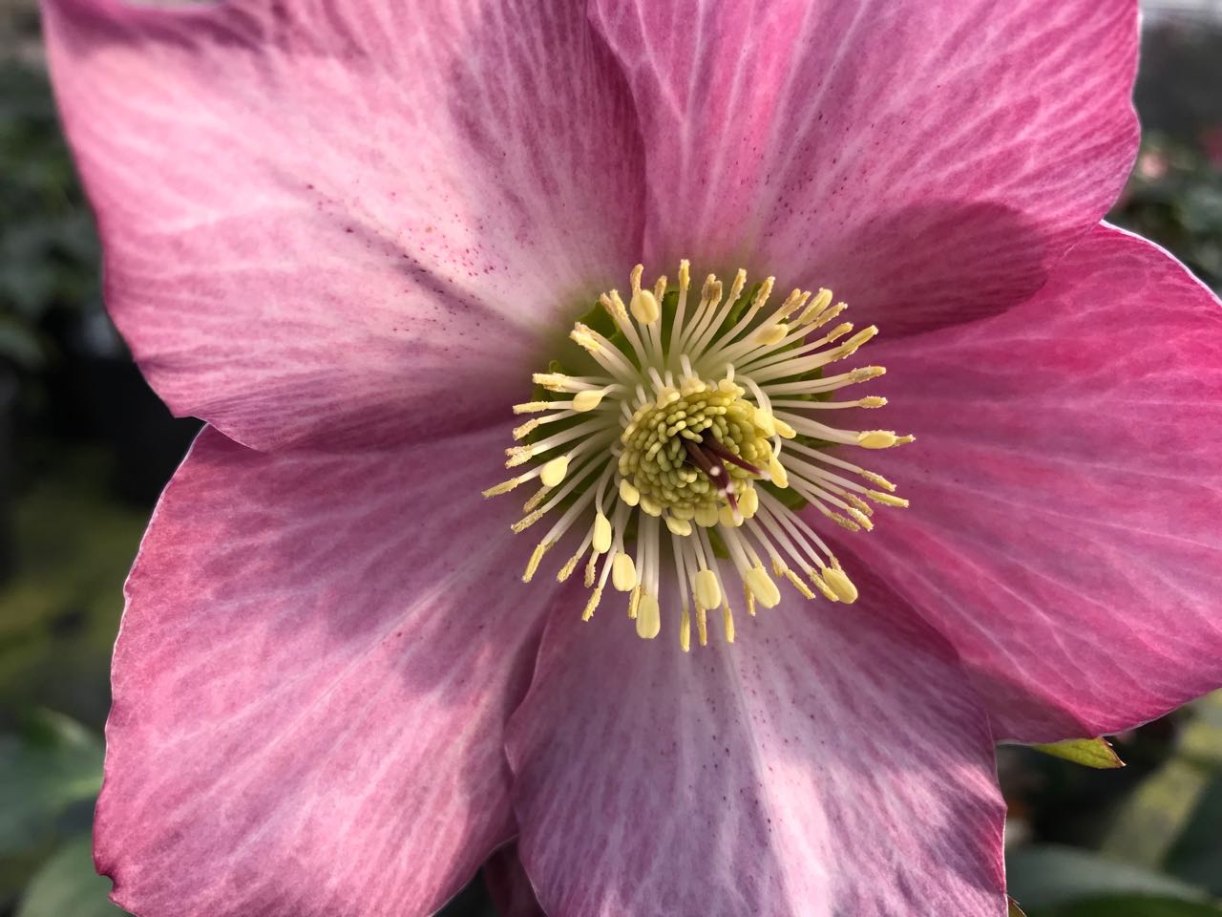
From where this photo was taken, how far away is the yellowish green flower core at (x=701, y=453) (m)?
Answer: Estimated at 0.097 m.
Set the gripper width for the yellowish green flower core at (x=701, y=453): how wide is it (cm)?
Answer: 2.8 cm wide.
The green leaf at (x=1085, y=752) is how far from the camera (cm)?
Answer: 9.7 cm, roughly.
